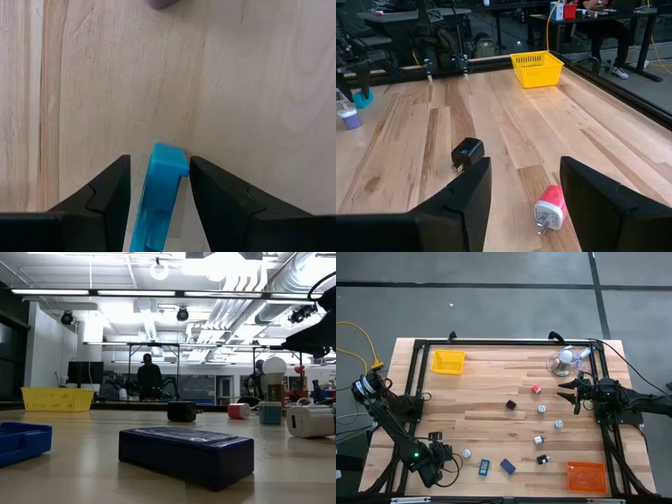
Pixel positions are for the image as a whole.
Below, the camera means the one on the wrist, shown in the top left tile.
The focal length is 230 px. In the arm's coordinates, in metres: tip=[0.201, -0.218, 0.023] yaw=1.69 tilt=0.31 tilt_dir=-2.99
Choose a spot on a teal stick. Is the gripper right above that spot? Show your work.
Teal stick: at (159, 189)
Going straight down, the gripper lands at: (159, 167)
Error right in the image ~ -0.002 m
Error up in the image ~ -0.005 m
Image right, in the arm's axes = (cos(yaw), sin(yaw)) = (cos(1.69), sin(1.69)) = (-0.119, 0.993)
Image up, in the arm's axes = (-sin(yaw), cos(yaw)) = (-0.993, -0.119)
Move = error right * image right + error up * image up = -0.002 * (-0.119, 0.993) + (-0.005) * (-0.993, -0.119) = (0.005, -0.001) m
Goal = tip + move = (0.201, -0.218) + (0.005, -0.001) = (0.206, -0.219) m
Distance to move = sqrt(0.005**2 + (-0.001)**2) = 0.005 m
Lined up (within 0.02 m)? 0.005 < 0.02, so yes
